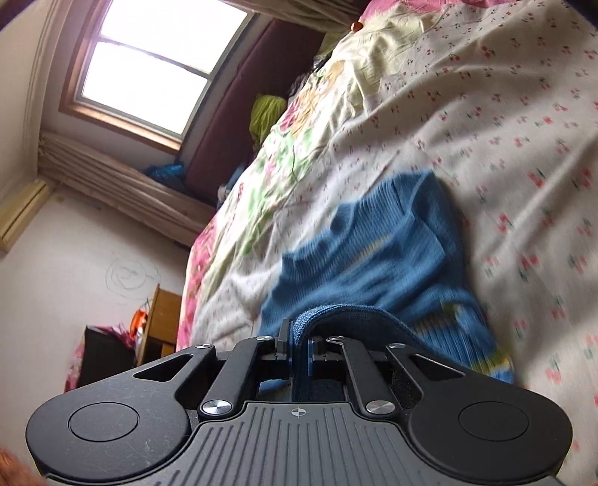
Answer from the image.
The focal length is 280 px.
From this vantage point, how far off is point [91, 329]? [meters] 1.489
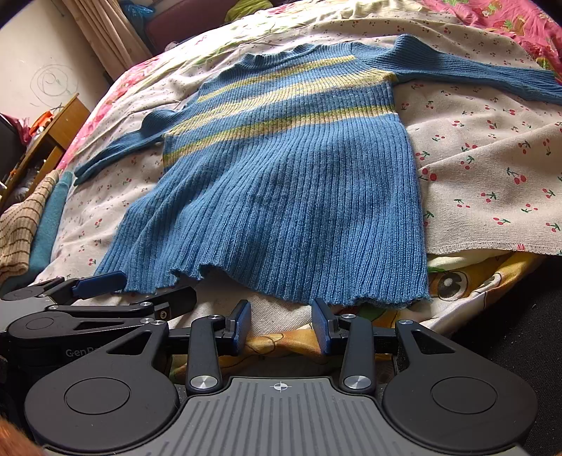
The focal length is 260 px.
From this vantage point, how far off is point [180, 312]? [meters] 0.159
